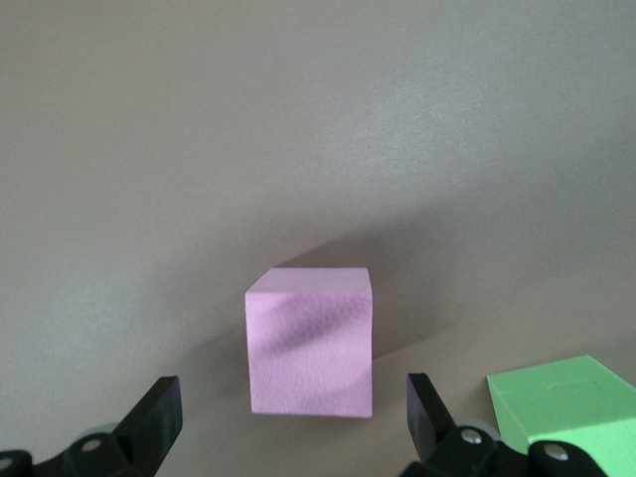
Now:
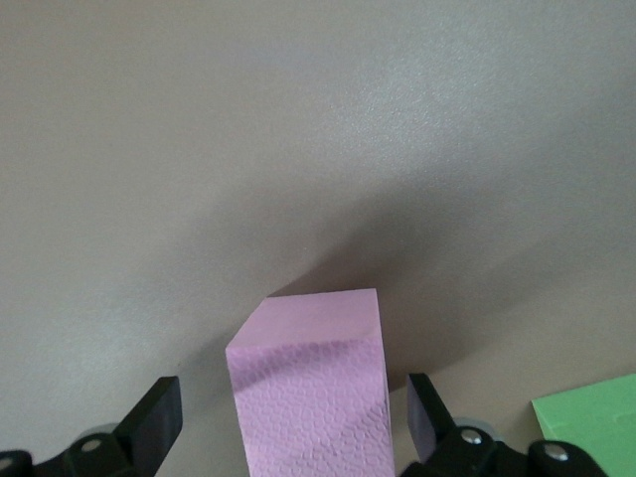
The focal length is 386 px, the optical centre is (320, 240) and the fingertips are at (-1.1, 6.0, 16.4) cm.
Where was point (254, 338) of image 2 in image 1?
[268, 289]
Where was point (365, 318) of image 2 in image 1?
[359, 283]
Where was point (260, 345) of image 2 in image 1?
[273, 292]
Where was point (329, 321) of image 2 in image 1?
[330, 283]
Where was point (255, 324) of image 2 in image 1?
[266, 282]
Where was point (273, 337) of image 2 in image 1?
[283, 289]
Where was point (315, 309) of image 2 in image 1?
[316, 276]
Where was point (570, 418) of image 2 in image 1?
[516, 388]
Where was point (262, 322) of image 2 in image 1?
[272, 281]
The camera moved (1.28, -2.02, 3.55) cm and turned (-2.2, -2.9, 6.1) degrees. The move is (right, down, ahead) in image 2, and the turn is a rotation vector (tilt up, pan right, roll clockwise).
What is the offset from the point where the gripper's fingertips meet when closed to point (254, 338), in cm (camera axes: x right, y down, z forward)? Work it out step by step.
Same point in image 1: (268, 289)
Lens distortion: small
Corrected for the turn = (268, 289) rotated by (2.2, 2.9, -6.1) degrees = (293, 278)
Disparity in y = 278 - 338 = -60 px
Pixels from centre = 278 - 240 = 38 px
Depth = (focal length × move down - pixels from centre × move ahead) / disparity = (386 × (-2.02) - 38 × 3.55) / (-60) = (-779.72 - 134.9) / (-60) = -914.62 / (-60) = 15.2 cm
Right of the camera = (x - centre x) × depth / focal length = (254 - 320) × 15.2 / 386 = -2.6 cm
Down from the camera = (y - centre y) × depth / focal length = (338 - 240) × 15.2 / 386 = 3.9 cm
From the fingertips = (right, down, depth) - fingertips = (-2.6, 3.9, 15.2) - (-1.1, 6.0, 16.4) = (-1.5, -2.1, -1.2) cm
Between the fingers? no
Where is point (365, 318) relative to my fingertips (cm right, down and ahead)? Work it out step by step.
Same point in image 1: (359, 283)
Lens distortion: small
Corrected for the turn = (359, 283) rotated by (2.2, 2.9, -6.1) degrees = (382, 263)
Disparity in y = 263 - 318 = -55 px
Pixels from centre = 263 - 240 = 23 px
Depth = (focal length × move down - pixels from centre × move ahead) / disparity = (386 × (-2.02) - 23 × 3.55) / (-55) = (-779.72 - 81.65) / (-55) = -861.37 / (-55) = 15.7 cm
Right of the camera = (x - centre x) × depth / focal length = (365 - 320) × 15.7 / 386 = 1.8 cm
Down from the camera = (y - centre y) × depth / focal length = (318 - 240) × 15.7 / 386 = 3.2 cm
From the fingertips = (right, down, depth) - fingertips = (1.8, 3.2, 15.7) - (-1.1, 6.0, 16.4) = (2.9, -2.8, -0.7) cm
Between the fingers? no
